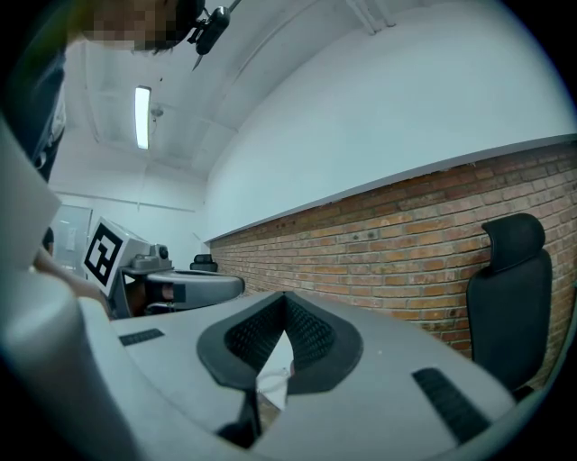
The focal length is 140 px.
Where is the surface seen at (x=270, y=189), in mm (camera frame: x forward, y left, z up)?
(1053, 142, 306)

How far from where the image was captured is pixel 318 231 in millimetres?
873

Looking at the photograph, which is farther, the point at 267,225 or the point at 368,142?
the point at 267,225

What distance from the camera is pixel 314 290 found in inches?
33.30

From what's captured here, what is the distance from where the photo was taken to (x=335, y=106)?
67.3 cm

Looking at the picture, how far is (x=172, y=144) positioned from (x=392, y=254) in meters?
3.546

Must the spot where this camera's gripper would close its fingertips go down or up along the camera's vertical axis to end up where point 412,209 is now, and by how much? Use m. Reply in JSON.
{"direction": "up", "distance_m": 0.141}

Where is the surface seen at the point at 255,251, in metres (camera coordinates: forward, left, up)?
(1.377, 0.343, -0.245)

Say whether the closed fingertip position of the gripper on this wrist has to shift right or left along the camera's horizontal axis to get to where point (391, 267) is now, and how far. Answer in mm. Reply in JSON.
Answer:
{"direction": "right", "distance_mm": 503}

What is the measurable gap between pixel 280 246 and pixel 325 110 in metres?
1.062

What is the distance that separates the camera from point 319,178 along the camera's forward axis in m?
0.737

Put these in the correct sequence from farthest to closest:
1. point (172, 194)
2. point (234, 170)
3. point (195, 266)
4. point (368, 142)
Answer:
point (172, 194) > point (195, 266) > point (234, 170) > point (368, 142)

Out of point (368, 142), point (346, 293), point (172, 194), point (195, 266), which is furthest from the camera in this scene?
point (172, 194)

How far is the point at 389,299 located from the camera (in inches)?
21.04

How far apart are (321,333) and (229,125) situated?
2.608 m

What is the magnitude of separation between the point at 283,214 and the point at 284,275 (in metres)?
0.484

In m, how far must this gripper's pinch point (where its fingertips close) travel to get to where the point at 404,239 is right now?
0.691

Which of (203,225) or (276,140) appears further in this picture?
(203,225)

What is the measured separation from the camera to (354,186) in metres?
0.591

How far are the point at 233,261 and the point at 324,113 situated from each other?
6.063 ft

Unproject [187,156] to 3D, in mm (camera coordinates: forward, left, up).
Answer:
(2314, 2145, 1534)

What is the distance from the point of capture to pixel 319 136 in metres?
0.753

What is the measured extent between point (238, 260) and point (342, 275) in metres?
1.325

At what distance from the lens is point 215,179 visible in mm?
2370

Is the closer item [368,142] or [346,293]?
[368,142]

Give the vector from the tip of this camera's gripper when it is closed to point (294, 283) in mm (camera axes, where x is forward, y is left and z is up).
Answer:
(863, -48, -357)

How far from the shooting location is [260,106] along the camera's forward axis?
1465 mm
